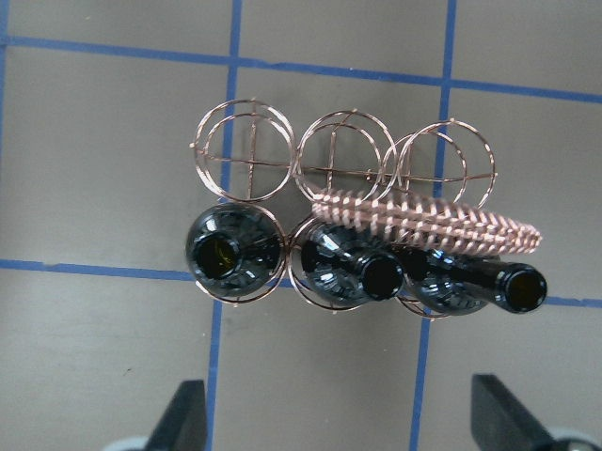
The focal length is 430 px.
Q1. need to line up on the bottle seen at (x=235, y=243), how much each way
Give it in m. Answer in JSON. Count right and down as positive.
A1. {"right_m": -0.048, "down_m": -0.043}

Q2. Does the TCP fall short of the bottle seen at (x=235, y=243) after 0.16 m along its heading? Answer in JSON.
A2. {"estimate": false}

